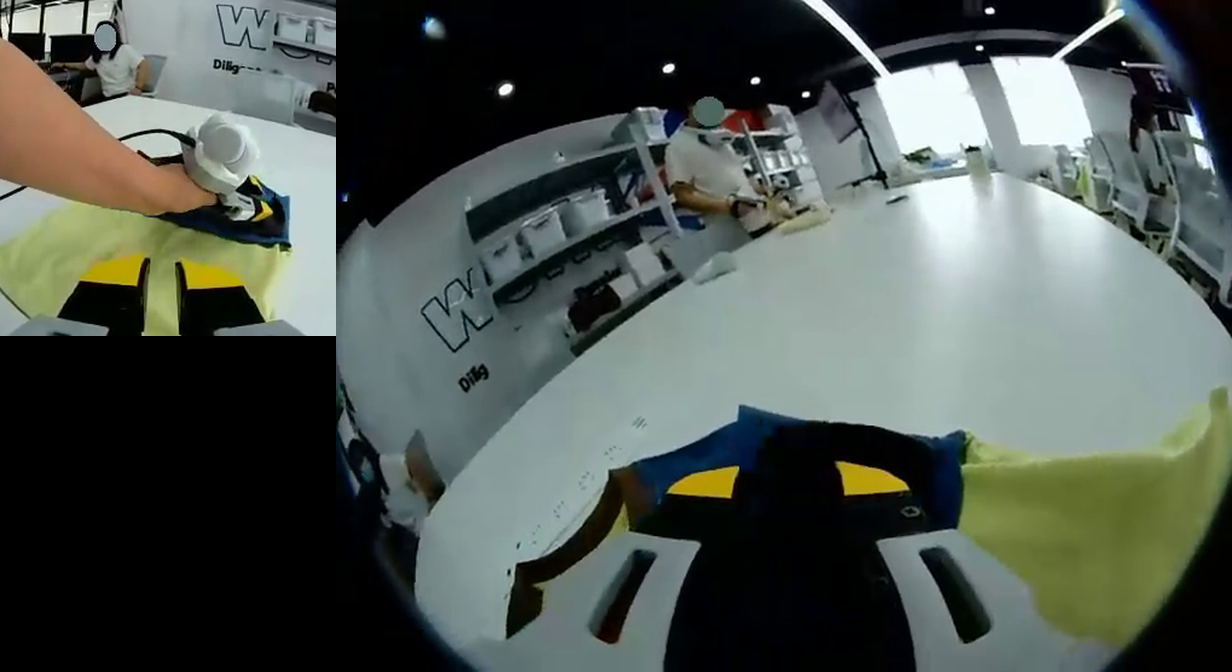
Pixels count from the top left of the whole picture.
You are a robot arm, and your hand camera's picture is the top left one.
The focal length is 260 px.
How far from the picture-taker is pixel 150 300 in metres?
0.245

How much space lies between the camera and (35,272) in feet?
0.819

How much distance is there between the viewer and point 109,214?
0.366 meters

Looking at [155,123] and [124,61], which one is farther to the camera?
[124,61]

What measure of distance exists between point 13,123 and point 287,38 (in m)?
2.215

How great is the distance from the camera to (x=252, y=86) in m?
1.751

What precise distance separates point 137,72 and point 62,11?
254.4 centimetres

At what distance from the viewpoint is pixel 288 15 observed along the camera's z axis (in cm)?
167.1

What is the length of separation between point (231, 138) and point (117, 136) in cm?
50.1

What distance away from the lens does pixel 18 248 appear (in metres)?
0.275

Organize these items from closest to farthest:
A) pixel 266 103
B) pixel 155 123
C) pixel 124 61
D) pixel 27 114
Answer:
pixel 27 114
pixel 155 123
pixel 266 103
pixel 124 61

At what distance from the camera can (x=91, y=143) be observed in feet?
0.572

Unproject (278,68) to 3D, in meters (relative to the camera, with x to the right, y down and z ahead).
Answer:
(1.167, -1.008, 2.331)

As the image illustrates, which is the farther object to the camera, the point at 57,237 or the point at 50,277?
the point at 57,237

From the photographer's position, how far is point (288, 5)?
201.4cm

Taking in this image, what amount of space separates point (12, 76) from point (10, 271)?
233 millimetres

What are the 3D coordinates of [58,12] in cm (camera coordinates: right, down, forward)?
(-178.1, -251.3, 331.8)
